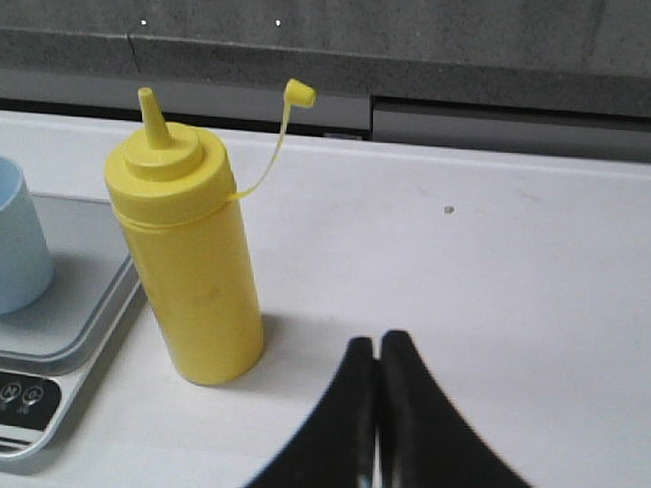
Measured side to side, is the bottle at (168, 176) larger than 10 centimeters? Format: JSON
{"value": false}
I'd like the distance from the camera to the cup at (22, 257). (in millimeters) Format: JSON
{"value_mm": 366}
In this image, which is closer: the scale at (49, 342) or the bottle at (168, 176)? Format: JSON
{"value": "bottle"}
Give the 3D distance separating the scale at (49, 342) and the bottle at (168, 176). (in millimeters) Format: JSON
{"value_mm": 167}
